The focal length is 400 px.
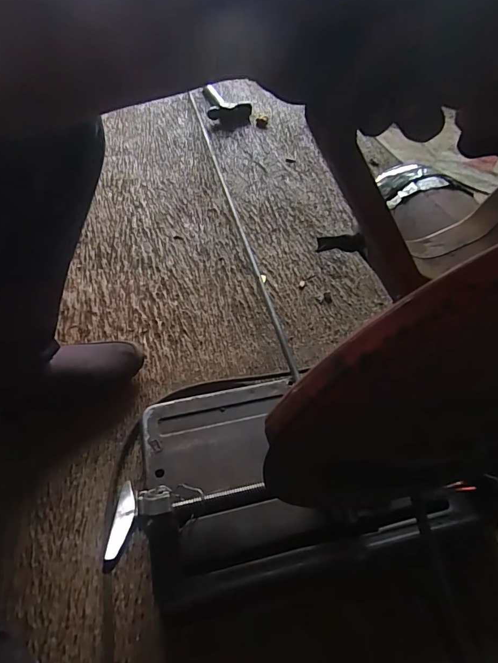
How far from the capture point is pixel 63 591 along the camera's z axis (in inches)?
19.40

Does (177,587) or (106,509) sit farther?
(106,509)

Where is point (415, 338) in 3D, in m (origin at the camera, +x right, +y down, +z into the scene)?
(0.067, 0.003, 0.161)

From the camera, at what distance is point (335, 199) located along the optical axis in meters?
1.066

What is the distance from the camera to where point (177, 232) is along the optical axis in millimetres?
933

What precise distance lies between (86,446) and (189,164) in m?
0.814

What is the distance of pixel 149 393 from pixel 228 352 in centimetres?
15.9

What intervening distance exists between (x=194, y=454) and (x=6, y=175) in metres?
0.380

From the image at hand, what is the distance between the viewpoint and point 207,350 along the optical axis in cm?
73.4

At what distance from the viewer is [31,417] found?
627 mm

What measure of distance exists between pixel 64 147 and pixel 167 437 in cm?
37.4

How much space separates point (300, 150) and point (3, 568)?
3.847 ft

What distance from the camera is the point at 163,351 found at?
2.379ft

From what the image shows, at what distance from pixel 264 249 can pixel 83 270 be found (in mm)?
397

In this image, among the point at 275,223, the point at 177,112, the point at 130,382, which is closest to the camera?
the point at 130,382

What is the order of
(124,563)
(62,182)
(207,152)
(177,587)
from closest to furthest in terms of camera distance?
(62,182) → (177,587) → (124,563) → (207,152)

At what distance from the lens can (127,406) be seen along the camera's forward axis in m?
0.679

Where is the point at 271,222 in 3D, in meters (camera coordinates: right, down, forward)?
(0.055, -0.266, 0.973)

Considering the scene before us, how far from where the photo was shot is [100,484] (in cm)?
57.3

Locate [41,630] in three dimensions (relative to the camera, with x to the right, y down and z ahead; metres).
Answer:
(-0.244, 0.353, 0.467)

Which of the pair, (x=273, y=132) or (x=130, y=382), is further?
(x=273, y=132)

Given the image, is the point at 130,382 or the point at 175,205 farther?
the point at 175,205

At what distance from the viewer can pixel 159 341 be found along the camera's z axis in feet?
2.422
